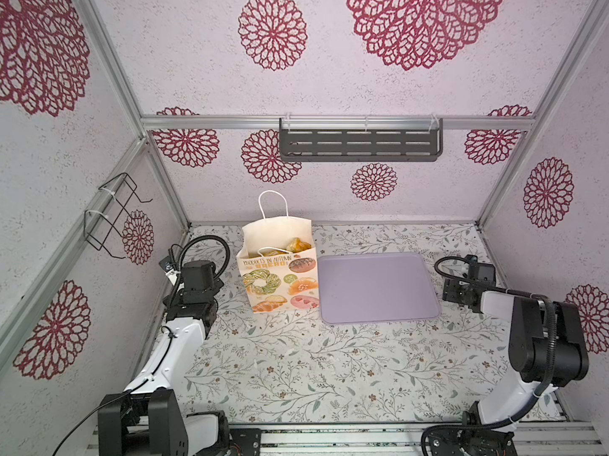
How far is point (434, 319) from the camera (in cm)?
97.3
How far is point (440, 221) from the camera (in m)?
1.26
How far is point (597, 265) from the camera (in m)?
0.78
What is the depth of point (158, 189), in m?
1.10
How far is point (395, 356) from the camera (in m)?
0.90
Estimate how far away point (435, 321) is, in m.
0.97
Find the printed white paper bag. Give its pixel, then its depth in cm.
(278, 264), 83.1 cm
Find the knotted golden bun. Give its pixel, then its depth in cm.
(296, 245), 90.1 cm
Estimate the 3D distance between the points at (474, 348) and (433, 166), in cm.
61.5
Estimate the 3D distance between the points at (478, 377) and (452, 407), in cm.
11.7
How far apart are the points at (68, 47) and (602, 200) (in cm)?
128.2
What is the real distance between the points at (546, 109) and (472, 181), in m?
0.30
